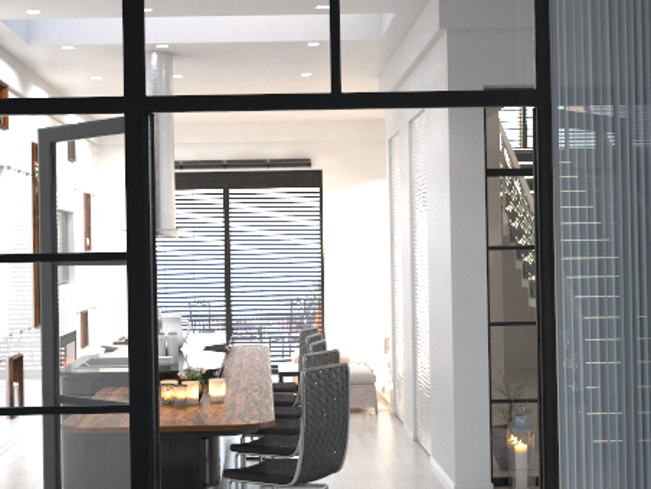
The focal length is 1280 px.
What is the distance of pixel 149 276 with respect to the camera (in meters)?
4.26

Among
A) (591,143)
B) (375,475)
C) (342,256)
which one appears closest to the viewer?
(591,143)

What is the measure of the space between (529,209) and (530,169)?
0.90 ft

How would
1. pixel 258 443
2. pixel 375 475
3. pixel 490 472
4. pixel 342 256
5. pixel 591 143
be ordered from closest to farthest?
pixel 591 143 < pixel 258 443 < pixel 490 472 < pixel 375 475 < pixel 342 256

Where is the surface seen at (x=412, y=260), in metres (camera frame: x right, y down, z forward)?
(0.74, 0.13, 10.87)

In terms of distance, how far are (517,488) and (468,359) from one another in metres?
0.91

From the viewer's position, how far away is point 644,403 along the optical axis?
13.4ft

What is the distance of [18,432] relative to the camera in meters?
4.26

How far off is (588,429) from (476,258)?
4.49 metres

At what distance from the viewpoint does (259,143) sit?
16847 millimetres

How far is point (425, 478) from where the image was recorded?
9.08 m

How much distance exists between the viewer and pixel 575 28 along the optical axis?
4.11m

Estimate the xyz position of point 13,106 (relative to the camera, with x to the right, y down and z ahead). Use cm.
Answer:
(-105, -46, 425)

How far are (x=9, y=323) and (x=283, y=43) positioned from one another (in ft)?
4.33

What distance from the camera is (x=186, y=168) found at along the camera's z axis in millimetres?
16761

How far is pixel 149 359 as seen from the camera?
14.0 ft

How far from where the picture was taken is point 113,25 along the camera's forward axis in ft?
14.1

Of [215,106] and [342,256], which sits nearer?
[215,106]

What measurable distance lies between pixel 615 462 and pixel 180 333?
19.8 feet

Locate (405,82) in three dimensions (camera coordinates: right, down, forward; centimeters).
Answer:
(27, -55, 433)

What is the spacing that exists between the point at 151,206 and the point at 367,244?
499 inches

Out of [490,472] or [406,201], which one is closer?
[490,472]

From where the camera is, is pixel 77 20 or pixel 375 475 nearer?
pixel 77 20
